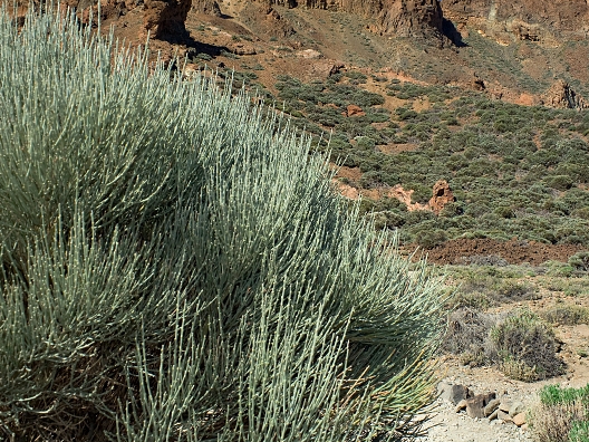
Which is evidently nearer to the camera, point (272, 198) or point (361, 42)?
point (272, 198)

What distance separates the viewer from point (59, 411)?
6.85ft

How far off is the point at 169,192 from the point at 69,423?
1028 millimetres

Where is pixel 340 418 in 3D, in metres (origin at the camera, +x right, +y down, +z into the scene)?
(0.19, 0.81, 2.29)

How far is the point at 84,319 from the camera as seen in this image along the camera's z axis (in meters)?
1.95

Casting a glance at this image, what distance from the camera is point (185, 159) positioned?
2.64 meters

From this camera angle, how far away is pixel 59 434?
7.35 ft

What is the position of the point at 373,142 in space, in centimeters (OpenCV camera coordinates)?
(359, -359, 2464)

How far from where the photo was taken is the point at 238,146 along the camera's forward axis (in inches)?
125

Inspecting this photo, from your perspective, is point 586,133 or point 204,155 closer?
point 204,155

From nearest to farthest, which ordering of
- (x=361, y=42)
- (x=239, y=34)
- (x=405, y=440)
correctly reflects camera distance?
(x=405, y=440)
(x=239, y=34)
(x=361, y=42)

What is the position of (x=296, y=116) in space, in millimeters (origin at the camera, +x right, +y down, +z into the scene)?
(79, -4844, 25068)

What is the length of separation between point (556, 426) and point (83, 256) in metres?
4.74

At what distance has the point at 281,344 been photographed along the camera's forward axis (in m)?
2.41

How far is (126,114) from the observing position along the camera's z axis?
7.49ft

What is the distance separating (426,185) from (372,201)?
383 centimetres

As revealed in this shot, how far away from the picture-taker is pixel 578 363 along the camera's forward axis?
7.18 meters

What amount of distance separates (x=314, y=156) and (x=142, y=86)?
5.04 feet

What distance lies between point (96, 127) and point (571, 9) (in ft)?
273

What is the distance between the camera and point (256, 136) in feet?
11.5

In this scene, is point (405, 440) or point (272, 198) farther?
point (405, 440)

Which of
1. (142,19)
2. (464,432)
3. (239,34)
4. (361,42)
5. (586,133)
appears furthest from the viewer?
(361,42)

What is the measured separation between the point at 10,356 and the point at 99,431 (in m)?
0.64
